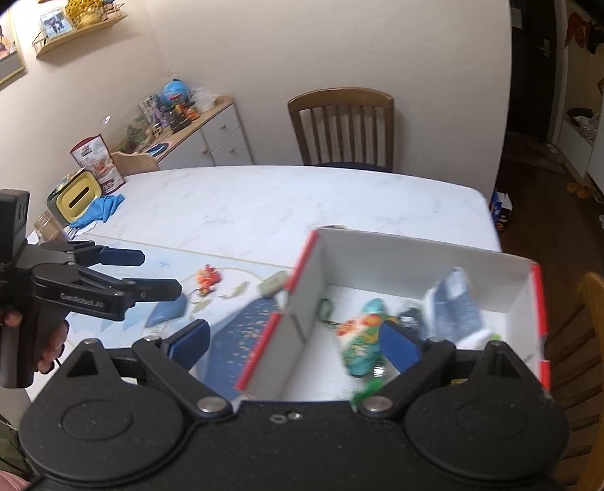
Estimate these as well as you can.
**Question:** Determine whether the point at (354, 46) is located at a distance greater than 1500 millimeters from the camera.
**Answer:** no

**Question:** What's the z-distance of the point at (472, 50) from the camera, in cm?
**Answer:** about 62.3 centimeters

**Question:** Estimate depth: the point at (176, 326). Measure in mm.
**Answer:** about 406 millimeters

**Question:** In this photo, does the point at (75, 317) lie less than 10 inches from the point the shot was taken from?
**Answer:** no

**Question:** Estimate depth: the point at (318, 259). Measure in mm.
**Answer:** about 339 millimeters

